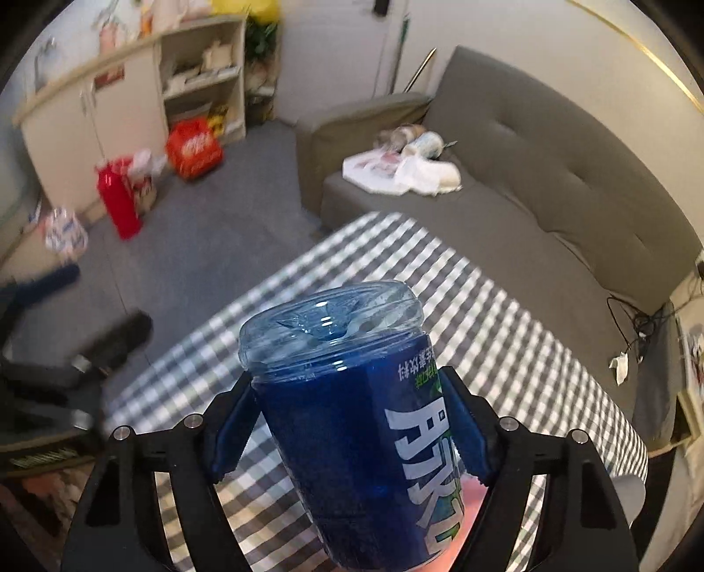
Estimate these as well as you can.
Query: Which one is less deep in the scene, pixel (362,447) or the checked tablecloth seen at (505,352)?
Result: pixel (362,447)
